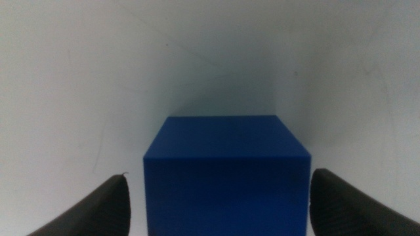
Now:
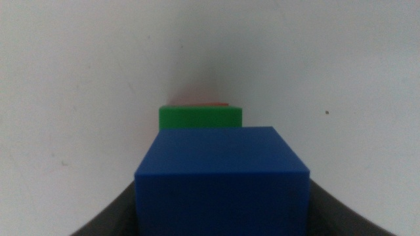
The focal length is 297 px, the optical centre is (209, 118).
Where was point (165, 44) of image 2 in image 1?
out of view
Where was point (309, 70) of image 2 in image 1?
out of view
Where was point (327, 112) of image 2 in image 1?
out of view
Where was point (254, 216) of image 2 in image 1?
moved
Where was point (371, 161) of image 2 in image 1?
out of view
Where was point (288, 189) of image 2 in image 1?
on the gripper
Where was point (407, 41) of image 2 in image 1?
out of view
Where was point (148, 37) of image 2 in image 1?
out of view
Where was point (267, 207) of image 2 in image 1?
moved
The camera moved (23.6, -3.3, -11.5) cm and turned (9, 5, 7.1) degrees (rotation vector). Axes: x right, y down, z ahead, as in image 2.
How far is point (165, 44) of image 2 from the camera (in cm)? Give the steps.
Match in image 1: out of view, so can't triangulate
Estimated depth ≈ 26.7 cm
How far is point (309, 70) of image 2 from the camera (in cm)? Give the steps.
Match in image 1: out of view, so can't triangulate
Estimated depth ≈ 28.5 cm
